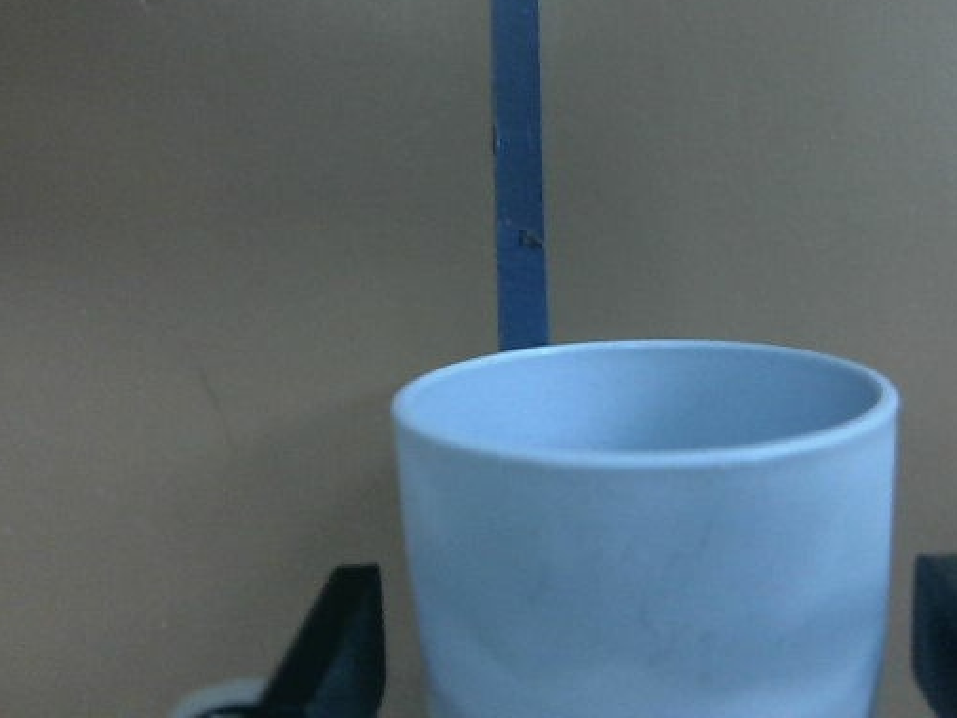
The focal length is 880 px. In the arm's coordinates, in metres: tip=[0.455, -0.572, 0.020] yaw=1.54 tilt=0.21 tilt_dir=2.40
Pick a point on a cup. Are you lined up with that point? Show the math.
Cup: at (645, 522)
Spot straight below the gripper: (642, 582)
Gap right in the image ≈ -0.010 m
Gap up in the image ≈ 0.023 m
Image right, in the arm's axes = (cos(yaw), sin(yaw)) = (cos(1.54), sin(1.54)) = (0.031, 1.000)
Image up, in the arm's axes = (-sin(yaw), cos(yaw)) = (-1.000, 0.031)
Move = gap right · image right + gap up · image up = -0.010 · (0.031, 1.000) + 0.023 · (-1.000, 0.031) = (-0.023, -0.009) m
Target = tip + move = (0.455, -0.572) + (-0.023, -0.009) = (0.432, -0.581) m
Distance to move = √((-0.023)² + (-0.009)²) = 0.025 m
Lined up (within 0.02 m)? 0.025 ≥ 0.02, so no
